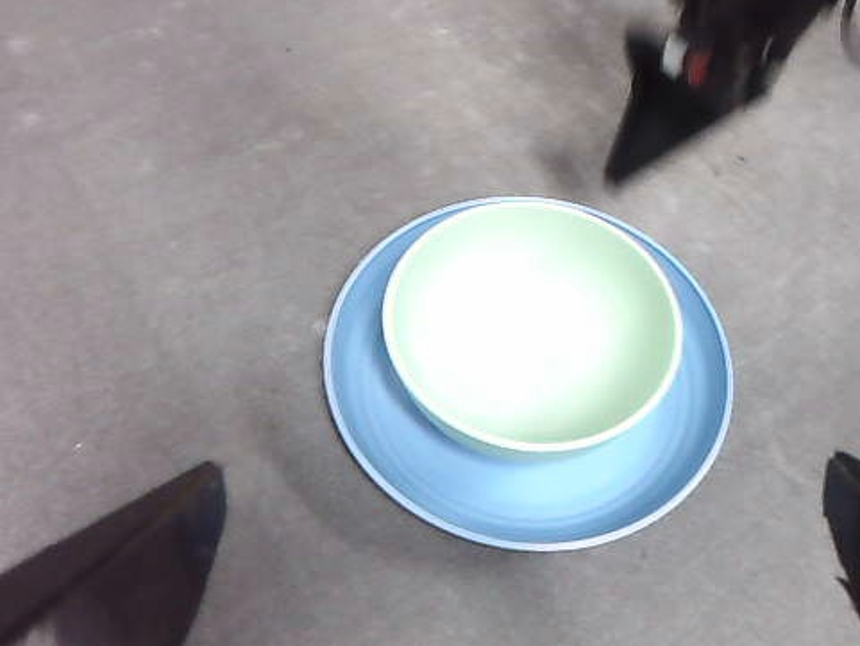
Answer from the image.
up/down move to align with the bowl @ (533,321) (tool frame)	Down 0.10 meters
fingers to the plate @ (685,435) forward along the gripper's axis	0.24 meters
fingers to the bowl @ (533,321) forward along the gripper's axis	0.30 meters
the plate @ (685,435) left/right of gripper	Right
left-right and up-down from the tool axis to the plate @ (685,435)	Right 0.08 meters / down 0.14 meters
